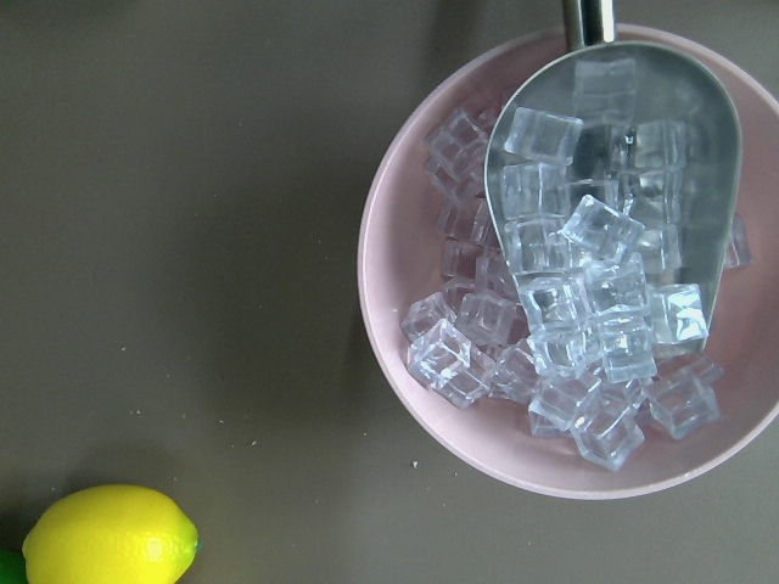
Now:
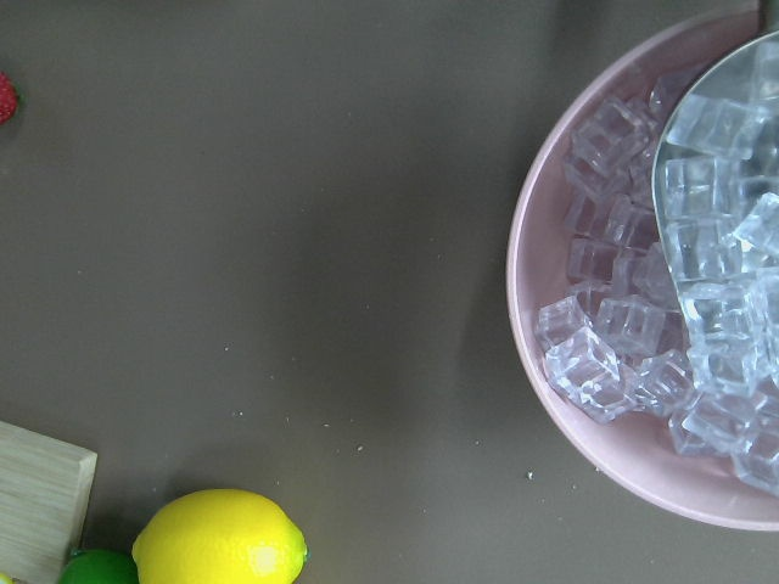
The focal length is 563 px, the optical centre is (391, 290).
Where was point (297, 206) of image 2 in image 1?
[191, 210]
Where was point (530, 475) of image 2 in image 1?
[415, 463]
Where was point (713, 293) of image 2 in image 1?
[549, 285]
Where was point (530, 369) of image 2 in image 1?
[381, 356]
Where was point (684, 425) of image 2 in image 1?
[532, 408]
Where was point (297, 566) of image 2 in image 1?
[187, 556]
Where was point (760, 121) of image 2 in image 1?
[579, 130]
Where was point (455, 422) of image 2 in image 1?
[345, 415]
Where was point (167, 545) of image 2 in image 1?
[53, 538]
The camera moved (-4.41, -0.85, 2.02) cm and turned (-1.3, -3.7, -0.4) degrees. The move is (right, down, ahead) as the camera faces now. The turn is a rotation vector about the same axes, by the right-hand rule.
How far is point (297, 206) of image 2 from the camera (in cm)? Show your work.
Same point in image 1: (191, 210)
Lens distortion: small
With the camera's turn undone = (191, 210) rotated by (1.3, 3.7, 0.4) degrees = (231, 197)
Parallax in x = 231 - 297 = -66 px
Pixels from centre = 231 - 391 = -160 px
Depth = (focal length × move right - pixels from centre × move ahead) / parallax = (563 × (-4.41) - (-160) × 2.02) / (-66) = (-2482.83 - (-323.2)) / (-66) = -2159.63 / (-66) = 32.7 cm
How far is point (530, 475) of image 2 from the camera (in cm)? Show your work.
Same point in image 1: (415, 463)
Lens distortion: small
With the camera's turn undone = (415, 463) rotated by (1.3, 3.7, 0.4) degrees = (450, 450)
Parallax in x = 450 - 530 = -80 px
Pixels from centre = 450 - 391 = 59 px
Depth = (focal length × move right - pixels from centre × move ahead) / parallax = (563 × (-4.41) - 59 × 2.02) / (-80) = (-2482.83 - 119.18) / (-80) = -2602.01 / (-80) = 32.5 cm
